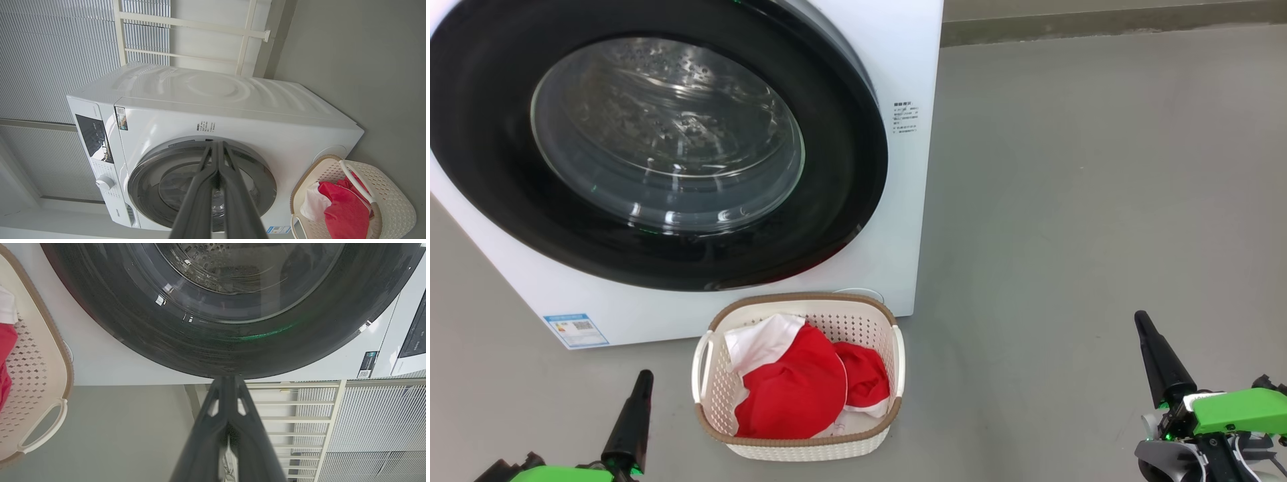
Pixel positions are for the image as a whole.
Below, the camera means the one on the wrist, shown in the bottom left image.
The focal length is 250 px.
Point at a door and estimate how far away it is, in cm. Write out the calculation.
Location: (104, 291)
Edge pixels: (55, 271), (412, 271)
Apparent span = 412 - 55 = 357 px
Physical span ≈ 46.6 cm
Distance from the camera = focal length × physical span / apparent span = 250 × 46.6 / 357 = 32.6 cm
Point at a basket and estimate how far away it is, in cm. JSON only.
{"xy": [48, 368], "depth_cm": 45.0}
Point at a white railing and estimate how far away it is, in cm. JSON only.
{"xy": [309, 430], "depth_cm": 178.1}
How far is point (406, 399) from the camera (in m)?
1.704
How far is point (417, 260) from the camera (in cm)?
29.8
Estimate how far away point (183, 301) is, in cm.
40.6
